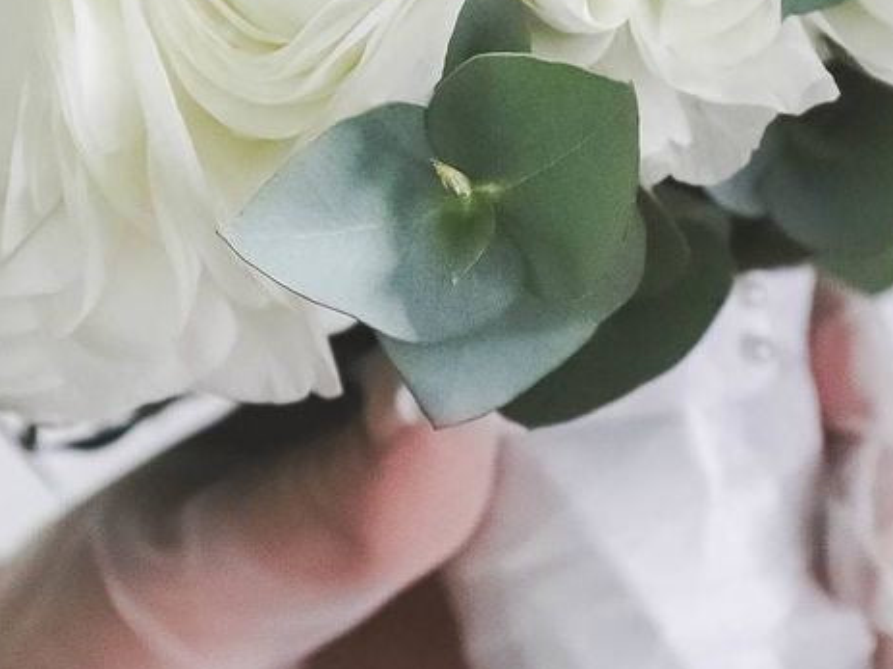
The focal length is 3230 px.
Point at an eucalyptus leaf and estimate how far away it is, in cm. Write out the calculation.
Location: (380, 234)
Opposite edges: (270, 180), (519, 299)
Apparent size = sqrt((519 - 270)**2 + (299 - 180)**2) = 276 px
Actual size ~ 3.5 cm
Distance = focal length * actual size / apparent size = 3230 * 3.5 / 276 = 41.0 cm
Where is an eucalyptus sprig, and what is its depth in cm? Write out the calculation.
Location: (469, 216)
Opposite edges: (336, 307), (635, 99)
Apparent size = sqrt((635 - 336)**2 + (307 - 99)**2) = 364 px
Actual size ~ 4.7 cm
Distance = focal length * actual size / apparent size = 3230 * 4.7 / 364 = 41.7 cm
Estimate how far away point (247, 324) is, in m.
0.445
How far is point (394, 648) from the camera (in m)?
0.585
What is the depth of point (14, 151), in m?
0.428
